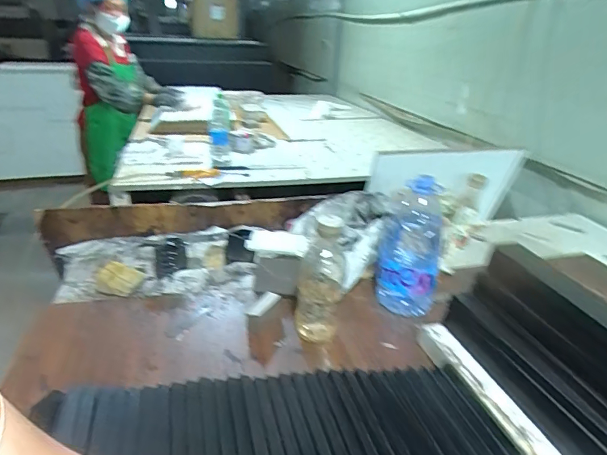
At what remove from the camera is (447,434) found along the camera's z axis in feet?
1.587

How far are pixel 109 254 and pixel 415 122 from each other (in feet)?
4.665

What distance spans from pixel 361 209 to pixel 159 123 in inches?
46.64

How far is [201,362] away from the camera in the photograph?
62.1cm

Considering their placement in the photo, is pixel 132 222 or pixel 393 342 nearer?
pixel 393 342

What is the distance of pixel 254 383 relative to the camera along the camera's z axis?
53.9 centimetres

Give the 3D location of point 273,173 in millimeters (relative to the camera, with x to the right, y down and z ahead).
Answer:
(-105, -188, 1439)

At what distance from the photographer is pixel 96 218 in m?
0.920

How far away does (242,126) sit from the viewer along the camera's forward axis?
6.271 ft

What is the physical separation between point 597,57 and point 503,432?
1.148m

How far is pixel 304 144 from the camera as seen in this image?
181.9 cm

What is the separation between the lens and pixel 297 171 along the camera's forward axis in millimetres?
1469

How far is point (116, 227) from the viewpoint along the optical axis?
940 mm

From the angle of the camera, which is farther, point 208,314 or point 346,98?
point 346,98

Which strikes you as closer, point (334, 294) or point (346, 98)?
point (334, 294)

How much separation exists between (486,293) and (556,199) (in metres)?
0.825

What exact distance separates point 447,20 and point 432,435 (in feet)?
4.345

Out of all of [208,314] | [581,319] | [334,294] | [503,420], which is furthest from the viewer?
[208,314]

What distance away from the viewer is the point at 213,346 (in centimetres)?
65.2

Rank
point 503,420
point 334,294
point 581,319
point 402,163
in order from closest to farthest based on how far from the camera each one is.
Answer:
point 581,319, point 503,420, point 334,294, point 402,163

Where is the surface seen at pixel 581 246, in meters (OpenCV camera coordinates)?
(0.679, 0.046, 1.005)

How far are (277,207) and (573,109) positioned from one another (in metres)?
1.010

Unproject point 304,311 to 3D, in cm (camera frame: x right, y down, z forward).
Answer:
(0.2, 13.7, 67.6)
